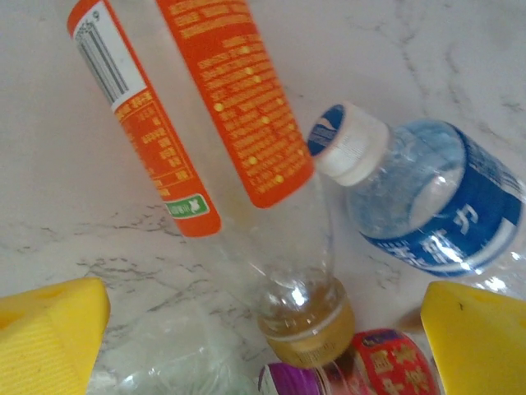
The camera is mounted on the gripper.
Q: Gripper fingertips to the orange-label bottle @ (238, 123), straight line: more than 130 mm?
a: No
b: Yes
A: a
Q: Hey, are your fingertips off to the left of the blue-label bottle @ (436, 206)?
a: Yes
b: No
A: a
Q: Picture-wise, is the orange-label bottle @ (238, 123) up or down from the blue-label bottle @ (436, 206)?
a: down
b: up
A: b
